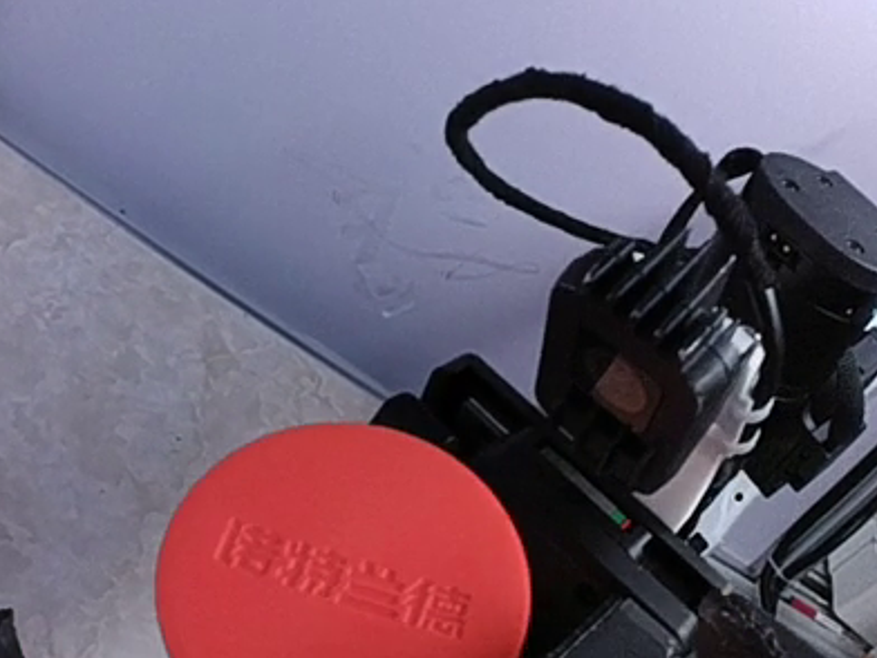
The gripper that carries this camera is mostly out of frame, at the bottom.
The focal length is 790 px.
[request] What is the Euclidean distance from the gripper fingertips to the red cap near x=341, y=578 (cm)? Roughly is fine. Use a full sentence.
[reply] Distance from the claw tips to the red cap near x=341, y=578 is estimated at 1 cm.
